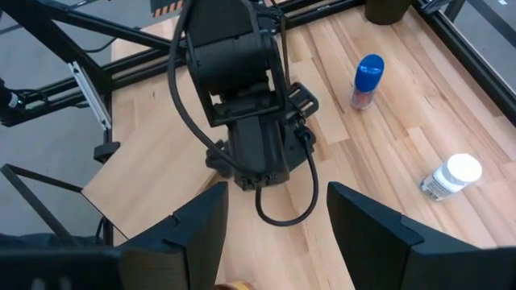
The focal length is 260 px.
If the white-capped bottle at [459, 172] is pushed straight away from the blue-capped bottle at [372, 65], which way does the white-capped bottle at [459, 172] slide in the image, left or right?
Right.
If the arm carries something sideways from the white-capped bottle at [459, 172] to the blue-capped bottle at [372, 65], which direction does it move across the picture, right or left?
Left.
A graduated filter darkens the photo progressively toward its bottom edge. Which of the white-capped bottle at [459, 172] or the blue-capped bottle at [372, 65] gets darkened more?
The white-capped bottle.
